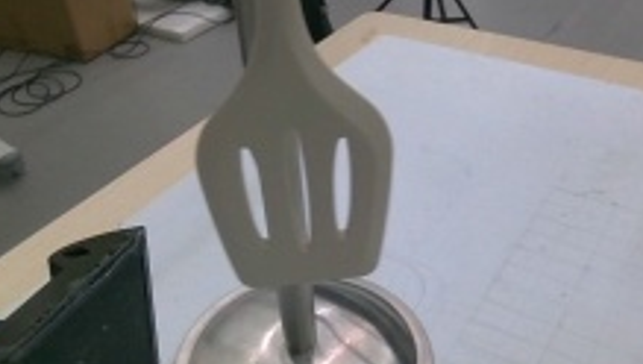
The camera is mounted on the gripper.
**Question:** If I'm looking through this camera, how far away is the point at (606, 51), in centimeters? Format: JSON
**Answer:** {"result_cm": 209.3}

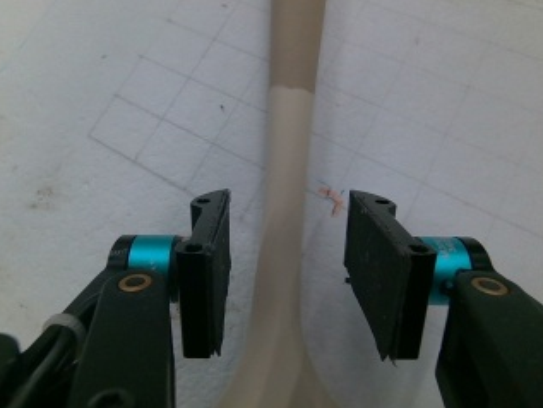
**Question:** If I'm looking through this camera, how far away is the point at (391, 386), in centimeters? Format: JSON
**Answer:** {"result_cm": 10.9}

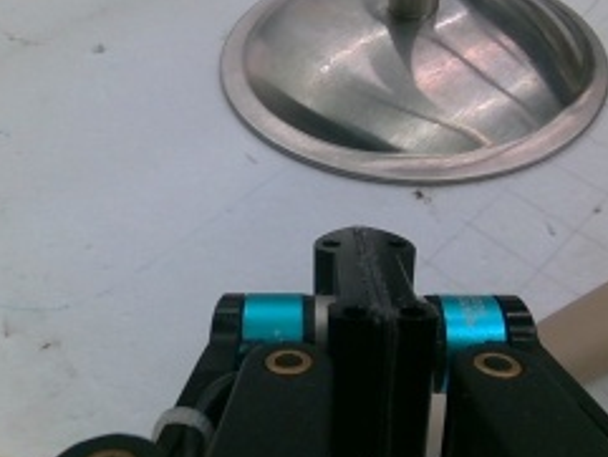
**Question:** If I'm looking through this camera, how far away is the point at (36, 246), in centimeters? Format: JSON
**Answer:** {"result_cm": 16.8}

